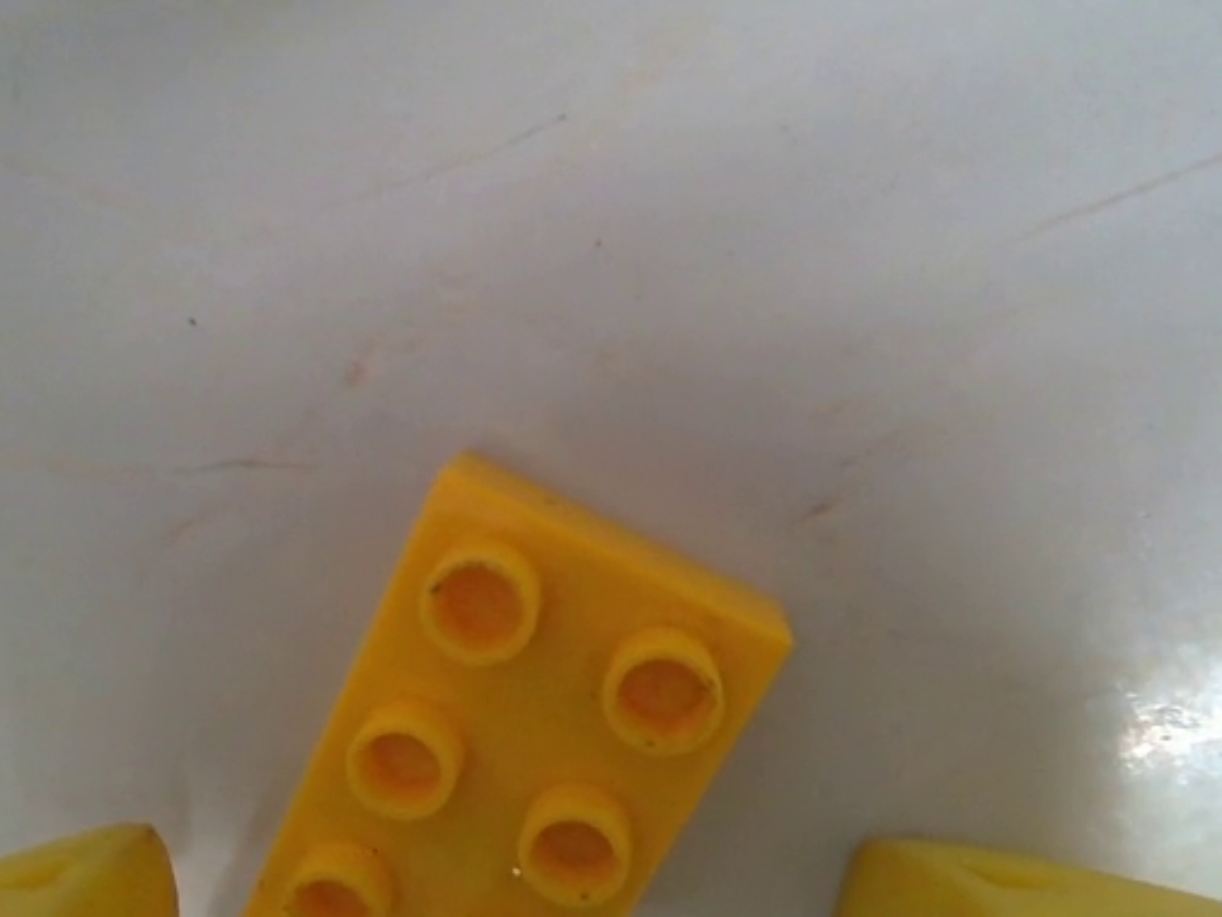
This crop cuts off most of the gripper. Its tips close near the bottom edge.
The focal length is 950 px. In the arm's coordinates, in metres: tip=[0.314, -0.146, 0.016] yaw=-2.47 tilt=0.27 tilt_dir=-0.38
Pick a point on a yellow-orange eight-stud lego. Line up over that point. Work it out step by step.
Yellow-orange eight-stud lego: pixel (555, 688)
Spot straight below the gripper: (520, 873)
Error right in the image ≈ 0.004 m
Error up in the image ≈ 0.023 m
Image right, in the arm's axes = (cos(yaw), sin(yaw)) = (cos(-2.47), sin(-2.47)) = (-0.783, -0.622)
Image up, in the arm's axes = (-sin(yaw), cos(yaw)) = (0.622, -0.783)
Move = error right * image right + error up * image up = 0.004 * (-0.783, -0.622) + 0.023 * (0.622, -0.783) = (0.011, -0.020) m
New position = tip + move = (0.314, -0.146) + (0.011, -0.020) = (0.325, -0.166) m
Length of the move = sqrt(0.011^2 + (-0.020)^2) = 0.023 m
Already lined up (within 0.02 m)? 0.023 >= 0.02, so no
